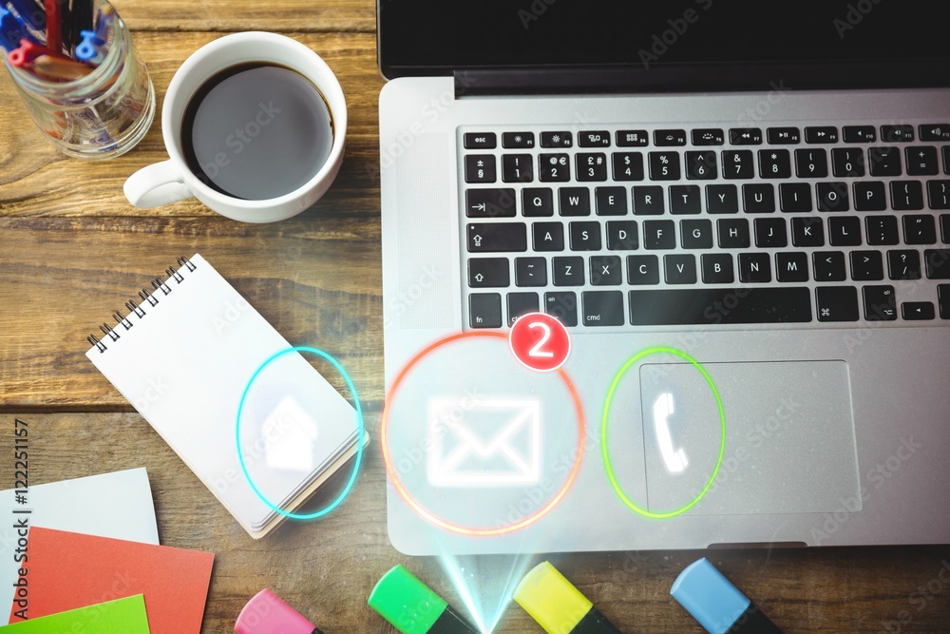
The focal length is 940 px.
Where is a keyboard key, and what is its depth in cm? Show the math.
Position in the image: (720, 305)
Edge pixels: (631, 307), (809, 305)
Size in pixels = sqrt((809 - 631)**2 + (307 - 305)**2) = 178 px
Real size ~ 9.1 cm
Depth = focal length * real size / size in pixels = 940 * 9.1 / 178 = 48.1 cm
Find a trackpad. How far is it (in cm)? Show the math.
Position in the image: (757, 437)
Edge pixels: (643, 433), (854, 441)
Size in pixels = sqrt((854 - 643)**2 + (441 - 433)**2) = 211 px
Real size ~ 10.7 cm
Depth = focal length * real size / size in pixels = 940 * 10.7 / 211 = 47.7 cm
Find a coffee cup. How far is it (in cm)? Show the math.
Position in the image: (247, 130)
Edge pixels: (133, 204), (334, 75)
Size in pixels = sqrt((334 - 133)**2 + (204 - 75)**2) = 239 px
Real size ~ 12.2 cm
Depth = focal length * real size / size in pixels = 940 * 12.2 / 239 = 48.0 cm
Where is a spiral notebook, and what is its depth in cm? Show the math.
Position in the image: (208, 390)
Edge pixels: (132, 300), (318, 487)
Size in pixels = sqrt((318 - 132)**2 + (487 - 300)**2) = 264 px
Real size ~ 13.7 cm
Depth = focal length * real size / size in pixels = 940 * 13.7 / 264 = 48.8 cm
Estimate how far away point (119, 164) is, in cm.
51.3
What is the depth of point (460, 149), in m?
0.488
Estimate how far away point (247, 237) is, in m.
0.509
